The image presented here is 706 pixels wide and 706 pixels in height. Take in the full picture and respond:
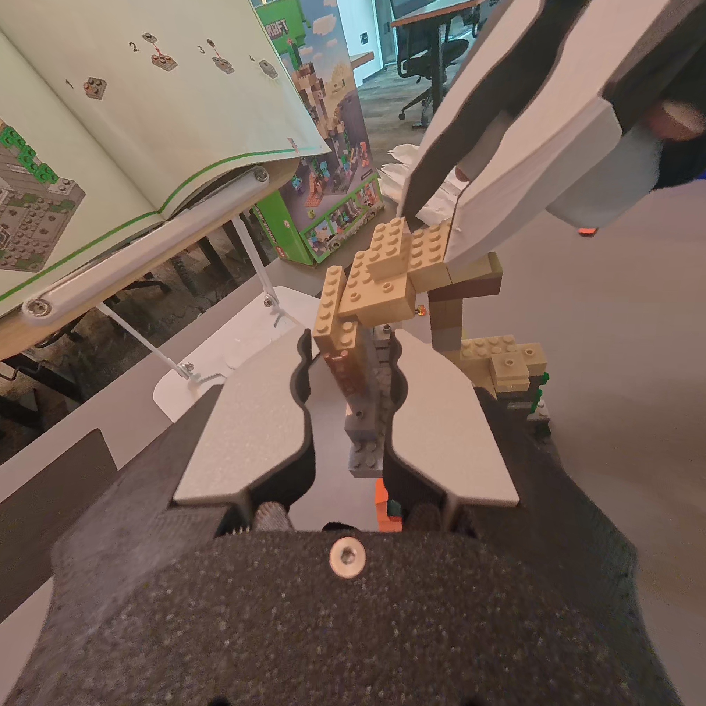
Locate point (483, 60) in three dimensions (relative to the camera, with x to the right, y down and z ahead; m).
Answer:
(0.052, -0.117, 0.118)

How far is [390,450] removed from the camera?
72mm

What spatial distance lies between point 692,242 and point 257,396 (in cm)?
46.3

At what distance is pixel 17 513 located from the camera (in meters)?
0.307

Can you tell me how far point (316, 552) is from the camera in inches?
1.95

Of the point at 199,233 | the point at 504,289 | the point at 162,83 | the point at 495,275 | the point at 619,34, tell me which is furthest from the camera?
the point at 504,289

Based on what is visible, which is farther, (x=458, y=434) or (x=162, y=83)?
(x=162, y=83)

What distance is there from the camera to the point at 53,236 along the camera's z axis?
0.640ft

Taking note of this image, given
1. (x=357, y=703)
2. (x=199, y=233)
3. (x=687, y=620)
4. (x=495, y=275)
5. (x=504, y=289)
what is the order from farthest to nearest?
(x=504, y=289) > (x=199, y=233) > (x=687, y=620) > (x=495, y=275) > (x=357, y=703)

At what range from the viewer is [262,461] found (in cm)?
6.8

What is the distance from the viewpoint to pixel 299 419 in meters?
0.080

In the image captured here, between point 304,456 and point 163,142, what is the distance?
0.804ft

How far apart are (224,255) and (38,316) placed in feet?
7.308

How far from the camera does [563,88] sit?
0.083 m

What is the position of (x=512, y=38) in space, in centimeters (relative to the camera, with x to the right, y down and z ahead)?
(5.9, -11.5, 10.9)

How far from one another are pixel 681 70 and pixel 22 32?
0.325 meters

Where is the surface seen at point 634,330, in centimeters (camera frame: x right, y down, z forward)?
(25.2, -2.0, 26.4)

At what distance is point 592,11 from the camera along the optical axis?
83 mm

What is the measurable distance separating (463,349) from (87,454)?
41.4 centimetres

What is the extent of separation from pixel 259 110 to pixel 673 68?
26.8cm

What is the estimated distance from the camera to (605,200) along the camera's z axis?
102mm

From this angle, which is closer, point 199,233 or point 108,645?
point 108,645

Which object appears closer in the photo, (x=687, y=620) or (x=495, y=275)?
(x=495, y=275)
